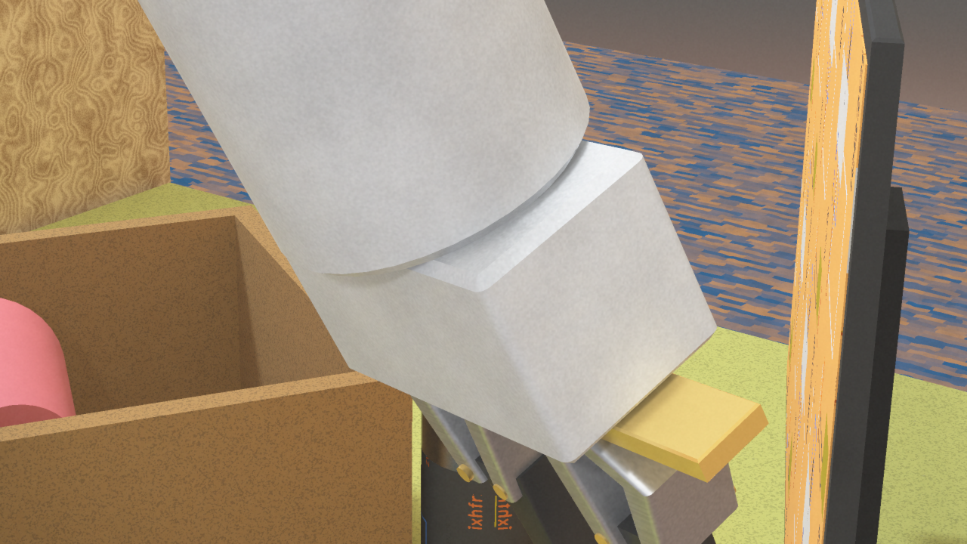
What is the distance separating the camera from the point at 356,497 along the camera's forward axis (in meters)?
0.849

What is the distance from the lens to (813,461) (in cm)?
60.0

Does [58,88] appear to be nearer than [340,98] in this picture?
No

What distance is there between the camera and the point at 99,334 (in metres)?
1.035

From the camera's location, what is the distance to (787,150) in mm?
4799

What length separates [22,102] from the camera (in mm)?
1491

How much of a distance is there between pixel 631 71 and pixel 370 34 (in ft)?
17.311

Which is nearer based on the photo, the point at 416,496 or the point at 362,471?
the point at 362,471

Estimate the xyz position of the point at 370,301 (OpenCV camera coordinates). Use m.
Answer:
(-0.024, 0.006, 0.384)

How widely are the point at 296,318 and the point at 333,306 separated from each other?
55.4cm

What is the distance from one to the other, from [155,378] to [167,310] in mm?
42

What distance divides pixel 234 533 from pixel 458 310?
1.652ft

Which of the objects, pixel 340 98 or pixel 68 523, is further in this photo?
pixel 68 523

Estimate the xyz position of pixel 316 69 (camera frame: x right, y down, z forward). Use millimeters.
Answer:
(-30, -36, 326)

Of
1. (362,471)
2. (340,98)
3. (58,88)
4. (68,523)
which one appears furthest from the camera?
(58,88)

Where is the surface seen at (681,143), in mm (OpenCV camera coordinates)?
(528, -341, 4842)

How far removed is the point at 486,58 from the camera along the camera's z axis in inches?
13.22

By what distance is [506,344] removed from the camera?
0.344 m

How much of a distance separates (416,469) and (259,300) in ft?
0.558

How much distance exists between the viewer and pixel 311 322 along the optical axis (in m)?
0.928

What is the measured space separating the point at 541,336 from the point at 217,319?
734mm

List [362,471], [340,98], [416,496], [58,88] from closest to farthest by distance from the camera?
[340,98] < [362,471] < [416,496] < [58,88]

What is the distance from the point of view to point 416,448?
114.8 cm
